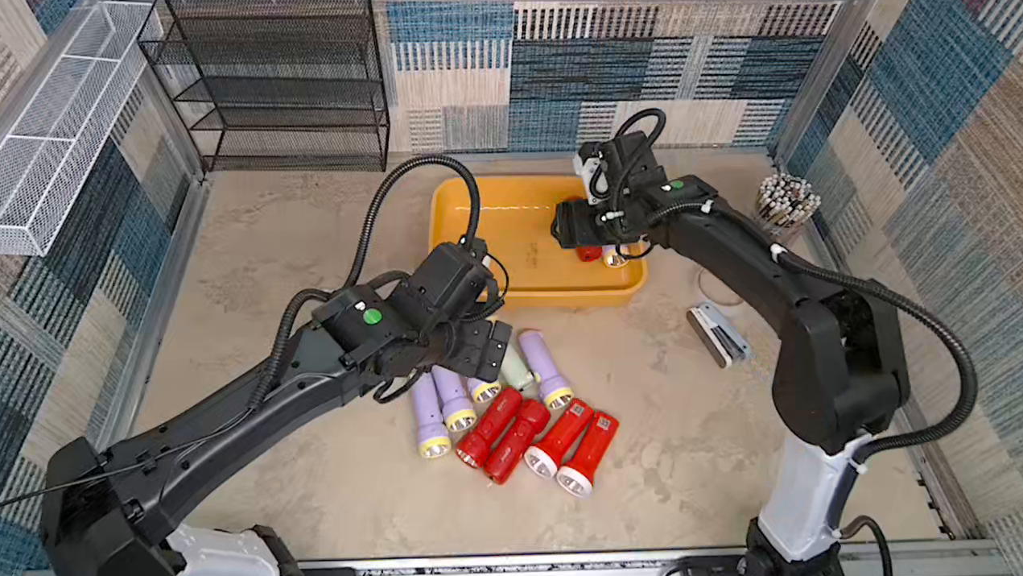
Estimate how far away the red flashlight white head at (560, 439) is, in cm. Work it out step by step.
Actual size ≈ 11.7 cm
Opposite edges: (534, 473), (585, 405)
Size in the image = √((585 - 534)² + (473 - 405)²) = 85 px
Focal length ≈ 610 px
Distance from the camera = focal length · actual size / size in the image = 610 · 11.7 / 85 = 84.0 cm
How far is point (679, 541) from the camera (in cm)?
80.4
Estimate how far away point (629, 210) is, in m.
0.715
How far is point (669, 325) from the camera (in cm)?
100.1
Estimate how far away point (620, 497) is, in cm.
82.5
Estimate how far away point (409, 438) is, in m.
0.870
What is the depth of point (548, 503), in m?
0.822
